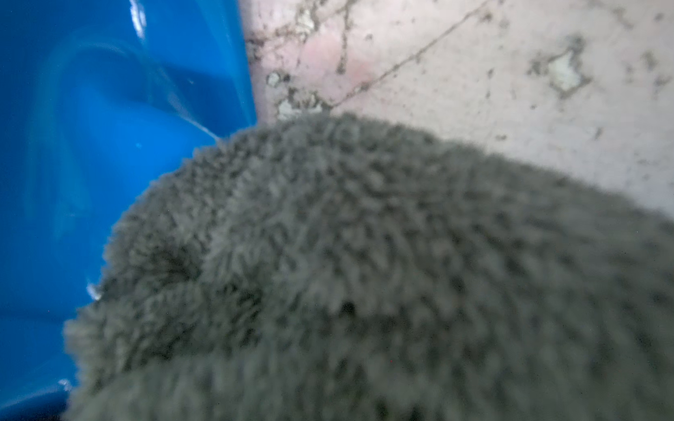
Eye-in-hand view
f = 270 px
Relative to the camera, point (x=498, y=122) sits at a depth of 7.9 centimetres.
The distance from point (x=227, y=28) to point (x=615, y=8) is 10.3 centimetres.
The distance from the camera to point (x=651, y=114) is 7.3 centimetres.
The picture puts point (x=420, y=47) at a depth of 7.7 centimetres.
Point (x=440, y=82) appears at a camera distance of 7.8 centimetres.
Relative to the camera, point (x=615, y=8) sits at a depth of 6.9 centimetres.
Seen from the camera, point (x=329, y=87) lies at a depth of 8.4 centimetres.
